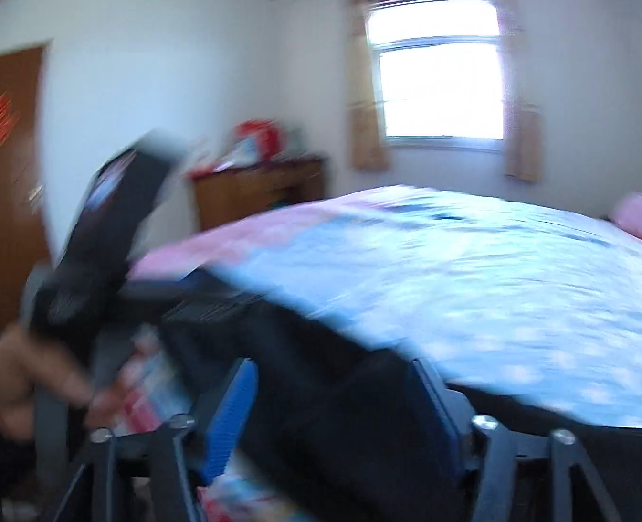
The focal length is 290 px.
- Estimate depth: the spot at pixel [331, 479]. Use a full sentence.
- The spot at pixel [331, 479] is at a depth of 0.5 feet.
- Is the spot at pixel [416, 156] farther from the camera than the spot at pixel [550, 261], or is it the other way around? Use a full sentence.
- Between the spot at pixel [416, 156] and the spot at pixel [550, 261], the more distant from the lens is the spot at pixel [416, 156].
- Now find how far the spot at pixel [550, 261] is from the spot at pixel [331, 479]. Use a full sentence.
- Measured in 3D, the distance from the spot at pixel [331, 479] to the spot at pixel [550, 261] is 1.9 feet.
